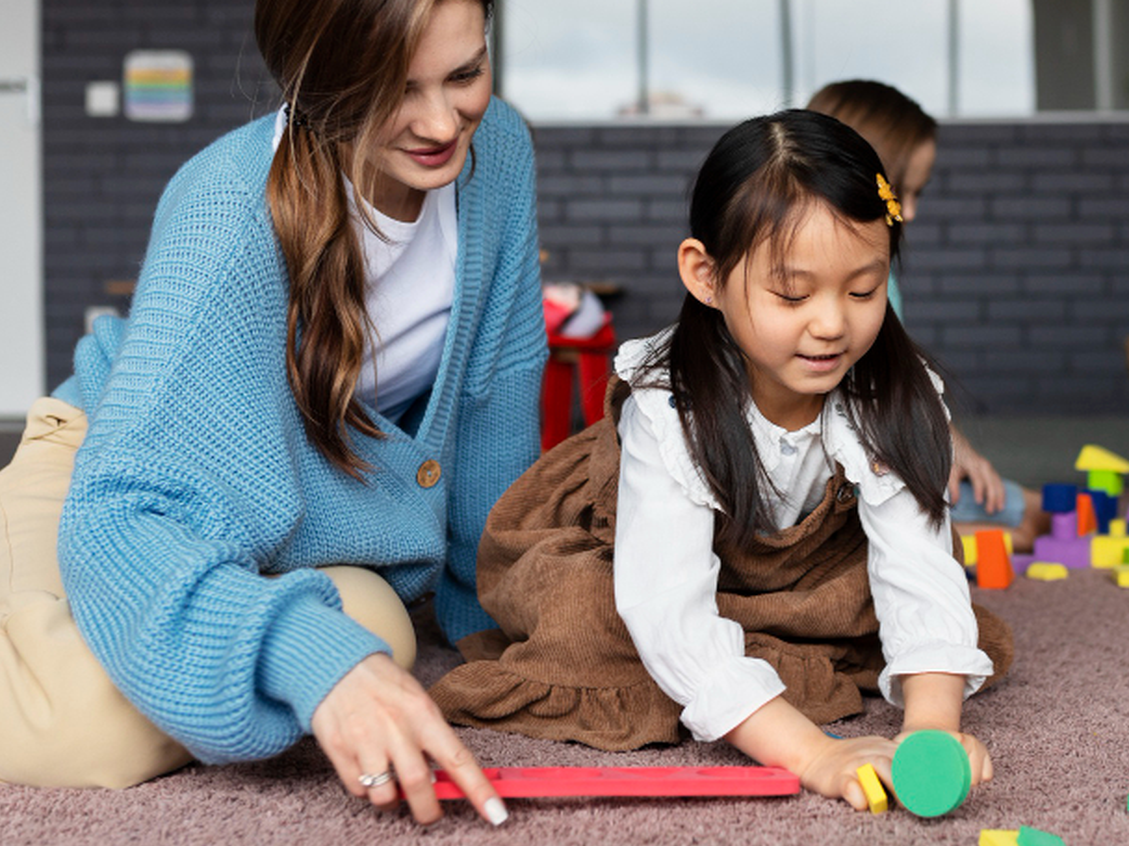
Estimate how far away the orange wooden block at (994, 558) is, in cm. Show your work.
Opposite edges: (993, 528), (995, 588)
Physical size ≈ 8.7 cm
Size in the image = √((995 - 993)² + (588 - 528)²) = 60 px
Focal length ≈ 1420 px
Depth = focal length × physical size / size in the image = 1420 × 8.7 / 60 = 205.9 cm
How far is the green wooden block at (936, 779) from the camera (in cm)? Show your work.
Opposite edges: (931, 729), (931, 817)
Physical size ≈ 6.7 cm
Size in the image = 817 - 729 = 88 px
Depth = focal length × physical size / size in the image = 1420 × 6.7 / 88 = 108.1 cm
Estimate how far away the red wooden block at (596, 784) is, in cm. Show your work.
Opposite edges: (434, 784), (799, 780)
Physical size ≈ 28.8 cm
Size in the image = √((799 - 434)² + (784 - 780)²) = 365 px
Depth = focal length × physical size / size in the image = 1420 × 28.8 / 365 = 112.0 cm
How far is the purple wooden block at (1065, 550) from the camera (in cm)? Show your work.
Opposite edges: (1034, 551), (1090, 552)
Physical size ≈ 9.0 cm
Size in the image = √((1090 - 1034)² + (552 - 551)²) = 56 px
Depth = focal length × physical size / size in the image = 1420 × 9.0 / 56 = 228.2 cm
